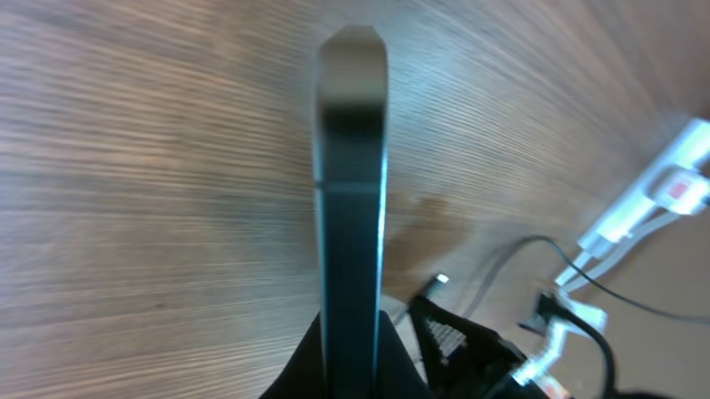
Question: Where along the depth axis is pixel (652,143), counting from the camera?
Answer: 40.5cm

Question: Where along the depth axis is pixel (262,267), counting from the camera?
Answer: 21.2cm

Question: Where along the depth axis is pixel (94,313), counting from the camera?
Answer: 17.2cm

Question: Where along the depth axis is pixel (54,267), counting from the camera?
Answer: 14.9cm

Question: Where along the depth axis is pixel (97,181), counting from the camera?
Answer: 13.6cm

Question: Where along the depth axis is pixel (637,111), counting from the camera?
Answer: 33.3cm

